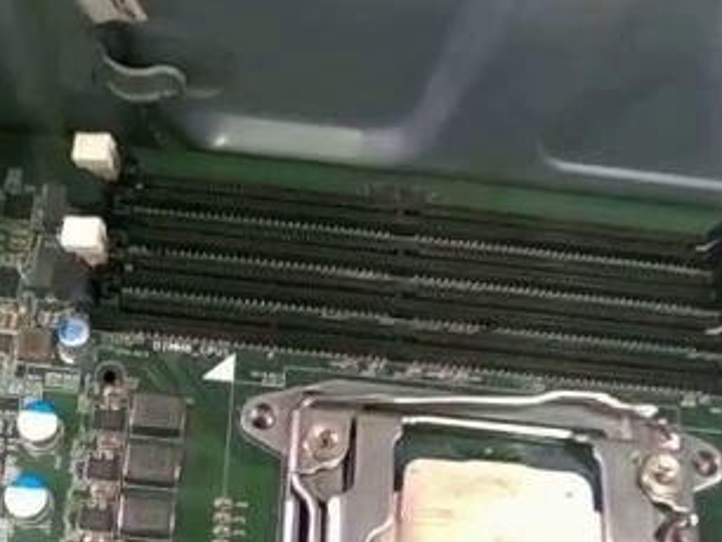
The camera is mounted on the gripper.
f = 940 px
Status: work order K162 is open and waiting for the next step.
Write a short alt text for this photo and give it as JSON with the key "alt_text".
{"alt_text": "Close view of a green circuit board with empty black memory slots above a processor in a metal socket."}
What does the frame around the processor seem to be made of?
It seems to be made of silvery metal.
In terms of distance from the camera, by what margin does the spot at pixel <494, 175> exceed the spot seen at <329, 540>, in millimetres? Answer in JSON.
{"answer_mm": 49}
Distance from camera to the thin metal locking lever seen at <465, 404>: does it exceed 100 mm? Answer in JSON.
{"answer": true}
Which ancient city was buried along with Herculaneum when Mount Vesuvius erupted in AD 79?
The ancient city of Pompeii was buried in that eruption.
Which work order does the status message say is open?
Work order K162.
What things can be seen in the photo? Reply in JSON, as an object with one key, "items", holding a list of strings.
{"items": ["green circuit board", "black memory slots", "white clips", "processor", "metal socket frame", "screws", "blue and white capacitors", "dark grey panel"]}
